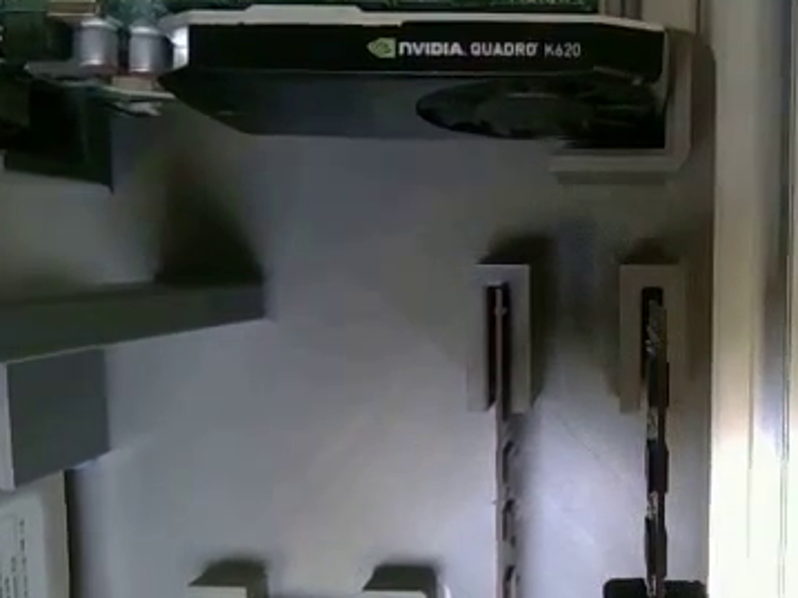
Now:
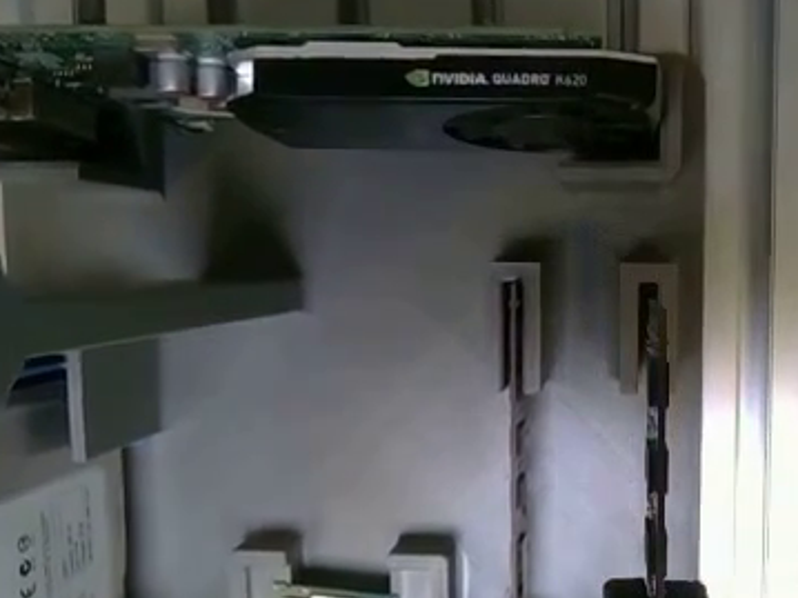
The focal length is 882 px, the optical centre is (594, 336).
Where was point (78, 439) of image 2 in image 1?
[6, 463]
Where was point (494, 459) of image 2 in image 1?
[479, 483]
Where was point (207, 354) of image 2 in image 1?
[160, 366]
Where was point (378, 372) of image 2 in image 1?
[350, 386]
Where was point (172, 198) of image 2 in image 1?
[121, 193]
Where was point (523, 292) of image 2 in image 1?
[510, 298]
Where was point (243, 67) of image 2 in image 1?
[178, 36]
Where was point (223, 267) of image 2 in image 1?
[178, 271]
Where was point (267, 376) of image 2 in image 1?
[227, 391]
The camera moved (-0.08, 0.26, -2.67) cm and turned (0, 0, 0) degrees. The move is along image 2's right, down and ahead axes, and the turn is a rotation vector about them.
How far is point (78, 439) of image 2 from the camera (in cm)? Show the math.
Match in image 1: (6, 463)
Lens distortion: too large to triangulate
Estimated depth ≈ 22.3 cm
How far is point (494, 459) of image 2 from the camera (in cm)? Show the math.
Match in image 1: (479, 483)
Lens distortion: small
Corrected for the turn = (479, 483) rotated by (0, 0, 0) degrees = (479, 483)
Shift in y = 483 - 459 = 24 px
Pixels from centre = 483 - 336 = 147 px
Depth = (focal length · move down - pixels from centre · move ahead) / shift = (882 · 0.26 - 147 · (-2.67)) / 24 = (229.32 - (-392.49)) / 24 = 621.81 / 24 = 25.9 cm
